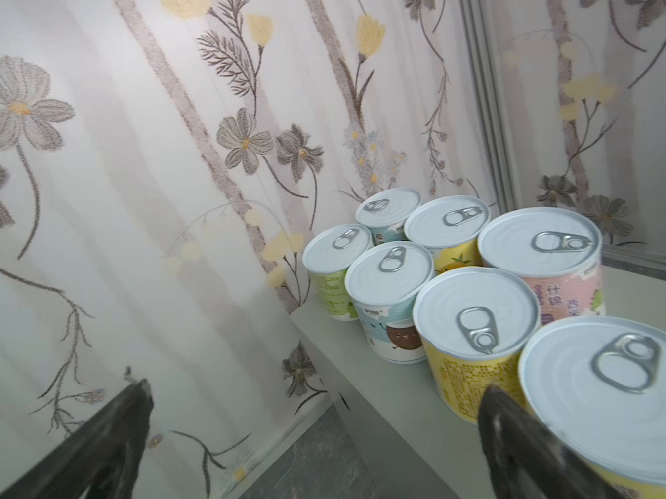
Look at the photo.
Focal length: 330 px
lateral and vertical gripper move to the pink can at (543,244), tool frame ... right 6.6 inches / down 1.6 inches
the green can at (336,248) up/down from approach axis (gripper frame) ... down 3.9 inches
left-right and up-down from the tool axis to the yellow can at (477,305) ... right 4.3 inches / down 2.5 inches
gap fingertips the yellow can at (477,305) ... 6.5 inches
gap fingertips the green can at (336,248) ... 9.7 inches
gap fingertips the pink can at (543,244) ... 8.7 inches
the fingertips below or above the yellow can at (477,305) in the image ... below
